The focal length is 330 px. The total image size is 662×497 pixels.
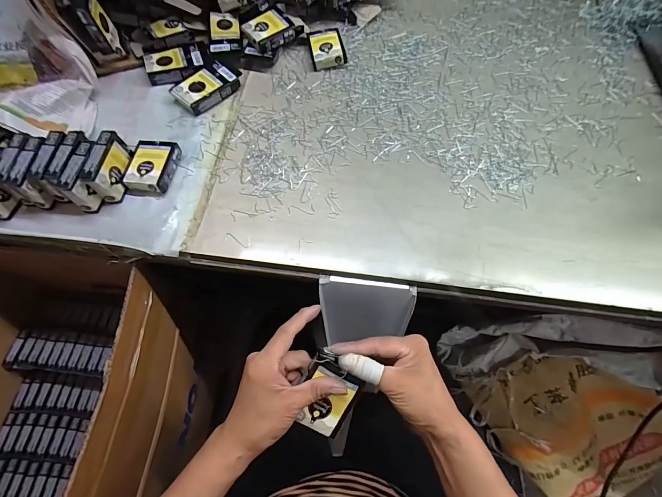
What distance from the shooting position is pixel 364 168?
1.528 ft

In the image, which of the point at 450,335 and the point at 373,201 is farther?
the point at 450,335

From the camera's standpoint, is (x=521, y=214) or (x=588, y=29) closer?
(x=521, y=214)

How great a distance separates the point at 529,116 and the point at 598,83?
0.471 feet

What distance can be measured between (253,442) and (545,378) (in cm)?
68.8

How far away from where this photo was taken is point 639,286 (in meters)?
0.387

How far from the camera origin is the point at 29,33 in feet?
1.633

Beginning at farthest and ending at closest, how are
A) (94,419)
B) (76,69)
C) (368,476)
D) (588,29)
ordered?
1. (588,29)
2. (76,69)
3. (368,476)
4. (94,419)

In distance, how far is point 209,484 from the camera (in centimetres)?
29.2

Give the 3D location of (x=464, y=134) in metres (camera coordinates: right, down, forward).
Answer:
(0.195, -0.167, 0.487)

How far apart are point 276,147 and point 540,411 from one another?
0.768 m

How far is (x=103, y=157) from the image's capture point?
1.371 ft

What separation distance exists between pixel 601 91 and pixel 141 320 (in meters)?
0.761

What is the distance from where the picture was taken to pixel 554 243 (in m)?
0.413

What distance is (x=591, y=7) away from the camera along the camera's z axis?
0.601m

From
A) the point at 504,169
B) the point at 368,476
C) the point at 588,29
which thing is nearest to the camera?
the point at 368,476

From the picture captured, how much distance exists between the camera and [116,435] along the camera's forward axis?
39.0 centimetres

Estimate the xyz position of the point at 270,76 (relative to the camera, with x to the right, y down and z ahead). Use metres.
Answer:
(-0.100, -0.285, 0.551)

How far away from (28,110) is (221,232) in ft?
1.064

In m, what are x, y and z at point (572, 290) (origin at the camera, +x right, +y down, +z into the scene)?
(0.281, 0.049, 0.387)

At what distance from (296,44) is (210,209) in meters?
0.348

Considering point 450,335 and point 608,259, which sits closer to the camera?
point 608,259

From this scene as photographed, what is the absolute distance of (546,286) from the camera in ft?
1.280
